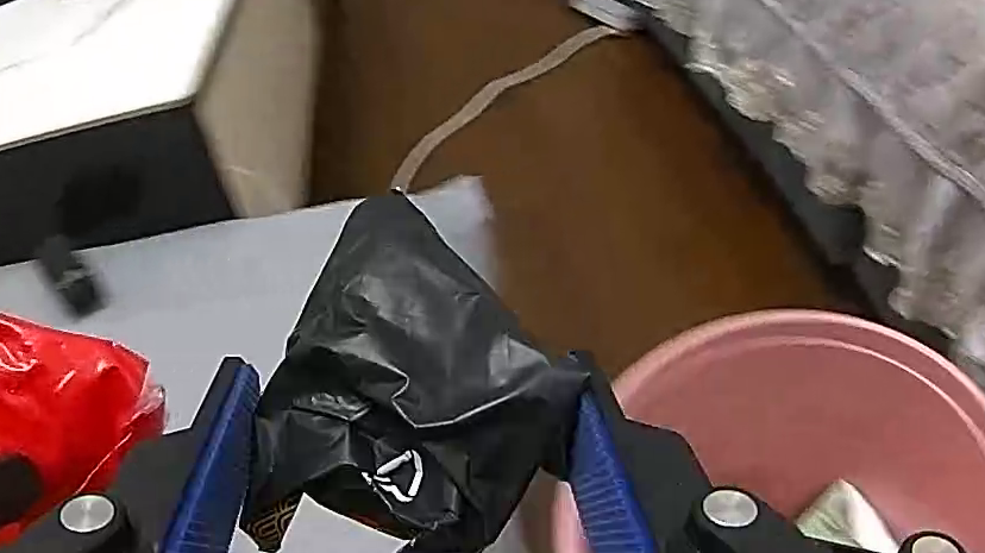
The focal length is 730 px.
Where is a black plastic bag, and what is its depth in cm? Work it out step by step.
Position in the image: (415, 412)
Opposite edges: (287, 349), (533, 473)
Size in the image = sqrt((533 - 287)**2 + (473 - 349)**2) = 275 px
Actual size ~ 4.4 cm
Depth = focal length * actual size / size in the image = 730 * 4.4 / 275 = 11.7 cm
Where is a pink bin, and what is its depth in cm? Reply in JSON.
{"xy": [785, 406], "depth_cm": 39.3}
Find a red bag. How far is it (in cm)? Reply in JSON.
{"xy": [64, 401], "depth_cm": 16.7}
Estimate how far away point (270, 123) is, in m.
0.647
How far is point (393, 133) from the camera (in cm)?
112.2
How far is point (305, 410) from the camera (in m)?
0.112
